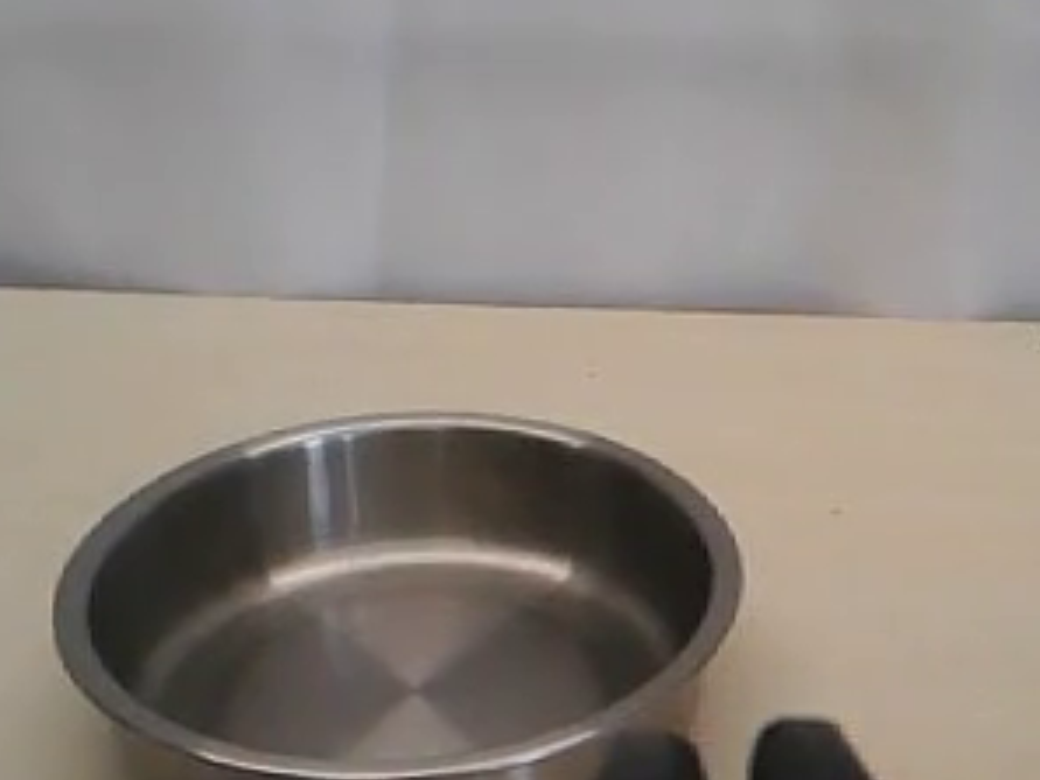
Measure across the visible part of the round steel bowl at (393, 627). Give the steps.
Real size ~ 16.2 cm
Edges: (57, 645), (716, 645)
Size in pixels = 716 - 57 = 659 px
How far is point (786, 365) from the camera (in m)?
0.68
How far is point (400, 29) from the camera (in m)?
0.67
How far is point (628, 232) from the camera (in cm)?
70.8
